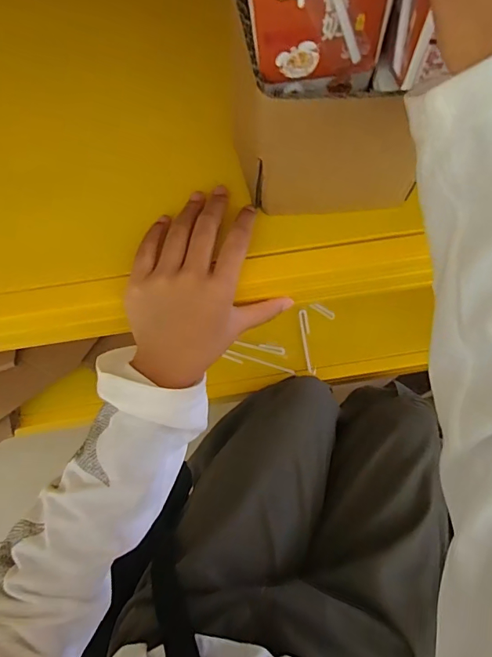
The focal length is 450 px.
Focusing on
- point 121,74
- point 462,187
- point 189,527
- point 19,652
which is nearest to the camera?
point 462,187

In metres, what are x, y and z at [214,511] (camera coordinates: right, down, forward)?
(-0.037, 0.216, 0.523)

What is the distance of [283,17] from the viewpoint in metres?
0.207

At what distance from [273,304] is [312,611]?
32.1 centimetres

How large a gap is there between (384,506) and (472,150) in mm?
451

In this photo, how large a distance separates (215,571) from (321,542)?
0.134m

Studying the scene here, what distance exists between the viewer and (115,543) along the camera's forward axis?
1.027 feet

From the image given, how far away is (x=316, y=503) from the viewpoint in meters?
0.543

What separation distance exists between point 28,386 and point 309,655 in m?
0.494

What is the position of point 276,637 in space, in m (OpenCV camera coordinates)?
(0.030, 0.302, 0.430)

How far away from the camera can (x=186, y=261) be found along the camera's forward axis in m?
0.302

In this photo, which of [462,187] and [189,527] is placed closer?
[462,187]

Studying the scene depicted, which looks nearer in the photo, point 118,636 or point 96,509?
point 96,509

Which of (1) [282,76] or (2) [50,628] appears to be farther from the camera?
(2) [50,628]

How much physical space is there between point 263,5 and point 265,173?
0.104 metres

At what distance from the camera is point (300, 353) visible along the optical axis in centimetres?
67.4

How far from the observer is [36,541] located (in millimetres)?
305

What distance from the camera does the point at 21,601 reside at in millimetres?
292

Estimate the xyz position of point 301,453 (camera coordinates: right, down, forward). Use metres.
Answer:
(0.068, 0.154, 0.543)

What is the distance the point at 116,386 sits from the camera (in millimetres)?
309

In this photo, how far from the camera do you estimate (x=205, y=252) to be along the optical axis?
0.995 ft

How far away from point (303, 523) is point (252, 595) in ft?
0.338

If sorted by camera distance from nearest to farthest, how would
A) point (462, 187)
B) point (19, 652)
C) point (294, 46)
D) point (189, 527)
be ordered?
point (462, 187), point (294, 46), point (19, 652), point (189, 527)
